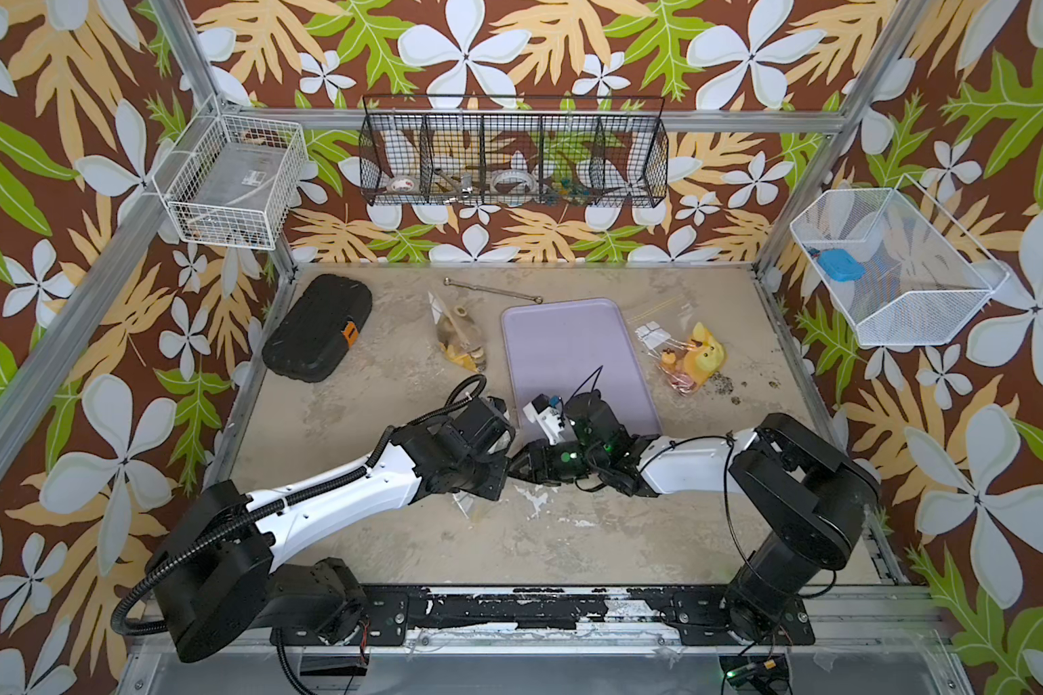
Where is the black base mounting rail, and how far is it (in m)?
(364, 611), 0.765 m
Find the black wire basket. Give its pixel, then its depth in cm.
(485, 151), 99.0 cm
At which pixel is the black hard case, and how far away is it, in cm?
(324, 320), 104.8 cm
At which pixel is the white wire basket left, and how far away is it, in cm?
(233, 180), 87.1 cm
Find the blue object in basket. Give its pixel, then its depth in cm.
(838, 264), 86.7 cm
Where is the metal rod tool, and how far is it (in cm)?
(448, 281), 120.0 cm
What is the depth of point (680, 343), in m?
1.02
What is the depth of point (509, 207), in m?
1.14
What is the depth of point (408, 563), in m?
0.81
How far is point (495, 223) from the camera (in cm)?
117.5
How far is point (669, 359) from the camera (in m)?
1.02
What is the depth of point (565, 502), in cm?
87.2
